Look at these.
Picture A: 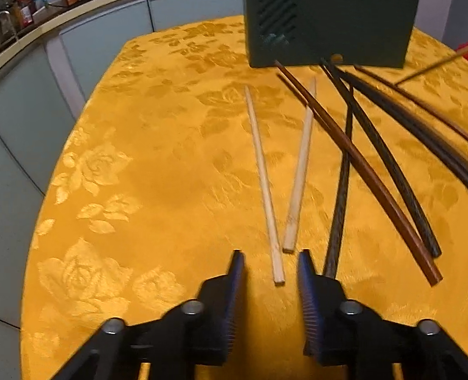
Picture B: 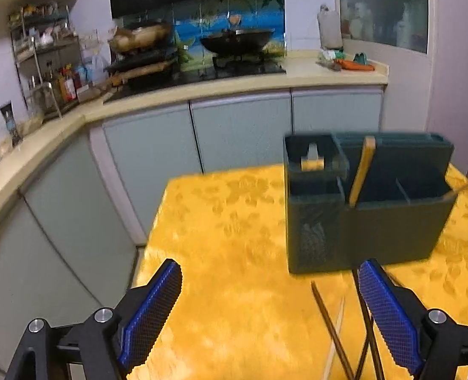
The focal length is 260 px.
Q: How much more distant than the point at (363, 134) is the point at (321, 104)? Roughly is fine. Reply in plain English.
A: Roughly 0.63 m.
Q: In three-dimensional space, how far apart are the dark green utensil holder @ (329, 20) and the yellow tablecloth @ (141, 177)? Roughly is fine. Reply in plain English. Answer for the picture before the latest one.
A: About 0.25 m.
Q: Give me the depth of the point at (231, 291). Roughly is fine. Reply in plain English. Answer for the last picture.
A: 0.31 m.
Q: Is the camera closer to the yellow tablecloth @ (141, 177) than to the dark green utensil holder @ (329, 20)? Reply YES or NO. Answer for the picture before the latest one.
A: YES
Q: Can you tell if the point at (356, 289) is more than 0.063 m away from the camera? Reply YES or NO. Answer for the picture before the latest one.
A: YES
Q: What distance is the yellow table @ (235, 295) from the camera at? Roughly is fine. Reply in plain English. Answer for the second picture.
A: Around 0.31 m.
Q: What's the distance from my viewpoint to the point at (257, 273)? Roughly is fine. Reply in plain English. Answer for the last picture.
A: 0.33 m from the camera.
